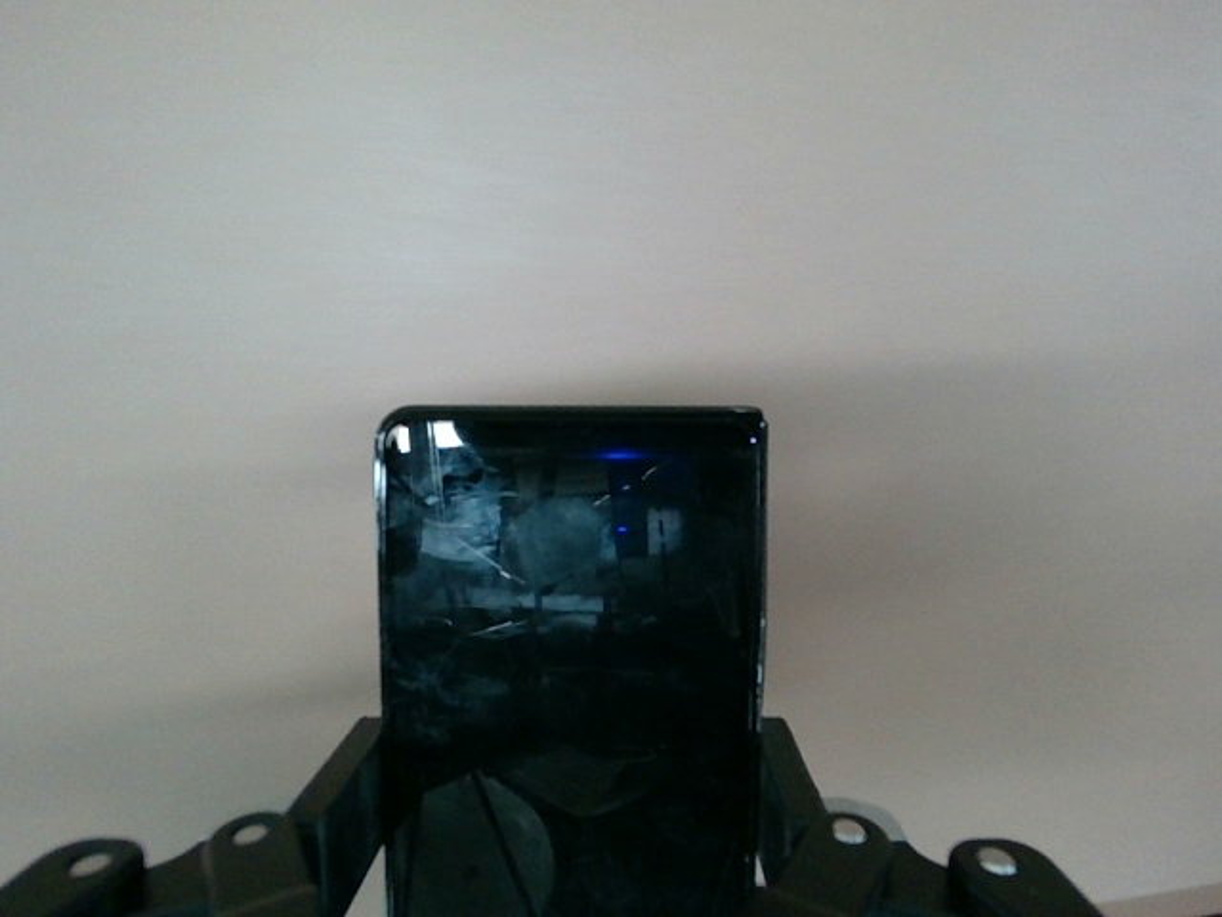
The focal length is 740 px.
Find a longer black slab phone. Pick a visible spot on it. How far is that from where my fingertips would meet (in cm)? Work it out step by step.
Where the fingertips would meet: at (570, 746), depth ≈ 16.4 cm
Longer black slab phone: at (569, 553), depth ≈ 13.3 cm
Ahead = object depth − fingertip depth = 13.3 − 16.4 = -3.1 cm
Right of the fingertips ≈ 0.2 cm
Down from the fingertips ≈ -4.7 cm
Total distance = √(ahead² + right² + down²) = √((-3.1)² + 0.2² + (-4.7)²) = 5.6 cm
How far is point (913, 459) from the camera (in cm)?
26.5
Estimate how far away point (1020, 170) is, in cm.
24.5
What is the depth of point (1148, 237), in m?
0.253
